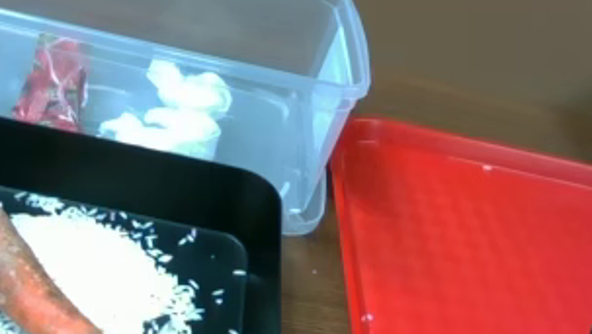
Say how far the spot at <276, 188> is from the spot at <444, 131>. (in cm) 21.2 cm
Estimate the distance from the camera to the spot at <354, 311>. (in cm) 34.1 cm
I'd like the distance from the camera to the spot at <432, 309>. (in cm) 36.4 cm
